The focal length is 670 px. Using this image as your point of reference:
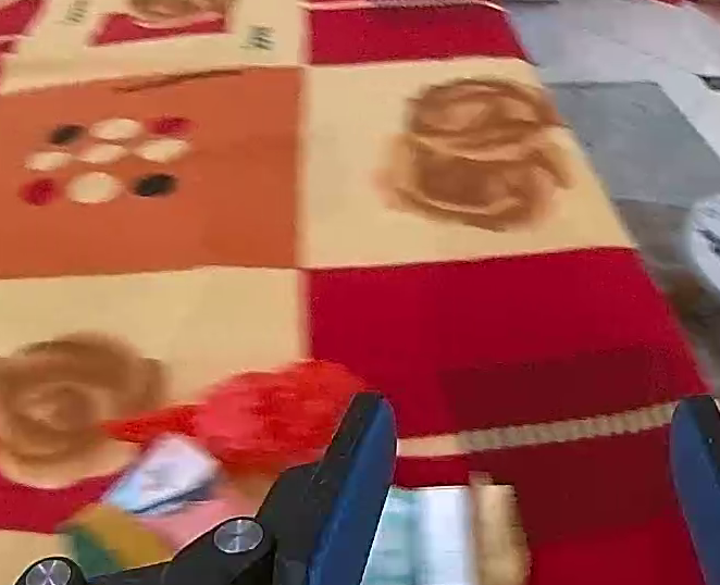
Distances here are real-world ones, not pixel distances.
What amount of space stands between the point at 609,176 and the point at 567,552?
1086 mm

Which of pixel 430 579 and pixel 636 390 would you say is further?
pixel 636 390

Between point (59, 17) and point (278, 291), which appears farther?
point (59, 17)

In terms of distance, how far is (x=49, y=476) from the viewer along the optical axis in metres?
0.334

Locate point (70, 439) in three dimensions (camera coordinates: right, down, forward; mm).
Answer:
(-167, 82, 349)

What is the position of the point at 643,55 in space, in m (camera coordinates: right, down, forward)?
(0.742, -0.642, 1.610)

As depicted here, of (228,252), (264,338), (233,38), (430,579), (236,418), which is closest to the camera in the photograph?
(430,579)

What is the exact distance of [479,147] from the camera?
20.10 inches

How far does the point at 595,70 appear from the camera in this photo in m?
1.538

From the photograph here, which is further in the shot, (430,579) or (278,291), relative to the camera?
(278,291)

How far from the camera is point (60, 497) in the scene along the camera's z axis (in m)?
0.326

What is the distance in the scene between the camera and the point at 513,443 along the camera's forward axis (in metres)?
0.341

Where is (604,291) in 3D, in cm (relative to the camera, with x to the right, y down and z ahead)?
(15.5, 0.0, 40.8)

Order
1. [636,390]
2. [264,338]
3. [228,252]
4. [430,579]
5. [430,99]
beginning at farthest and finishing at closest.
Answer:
[430,99] → [228,252] → [264,338] → [636,390] → [430,579]

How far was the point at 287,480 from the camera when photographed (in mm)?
99

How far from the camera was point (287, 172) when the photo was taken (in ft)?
1.626

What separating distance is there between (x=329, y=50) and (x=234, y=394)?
0.420 metres

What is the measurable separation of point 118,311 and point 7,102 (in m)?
0.328

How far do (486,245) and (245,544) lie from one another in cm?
37.5

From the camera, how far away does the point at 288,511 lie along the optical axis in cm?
9.3

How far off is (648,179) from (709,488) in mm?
1292

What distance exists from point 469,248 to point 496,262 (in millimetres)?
21

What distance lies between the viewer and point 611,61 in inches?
61.82
